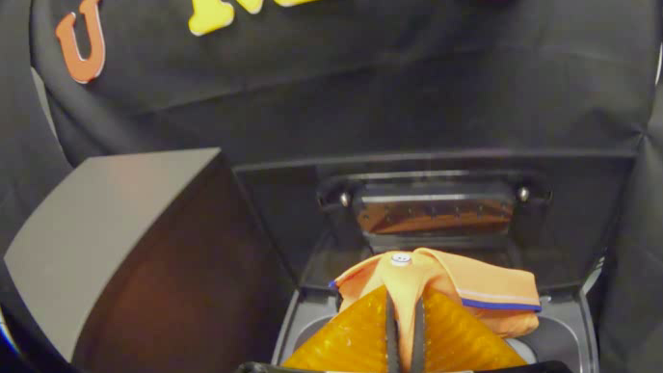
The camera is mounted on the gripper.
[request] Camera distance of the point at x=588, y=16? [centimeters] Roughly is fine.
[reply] 31 cm.
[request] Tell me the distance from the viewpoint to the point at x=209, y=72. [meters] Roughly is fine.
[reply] It's about 0.58 m away.
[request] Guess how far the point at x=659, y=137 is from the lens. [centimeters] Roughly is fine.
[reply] I'd say 33 cm.
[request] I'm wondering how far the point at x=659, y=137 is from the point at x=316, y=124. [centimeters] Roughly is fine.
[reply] About 72 cm.
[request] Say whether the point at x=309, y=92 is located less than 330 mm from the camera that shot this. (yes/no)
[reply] No.
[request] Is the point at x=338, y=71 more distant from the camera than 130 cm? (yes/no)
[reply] No.
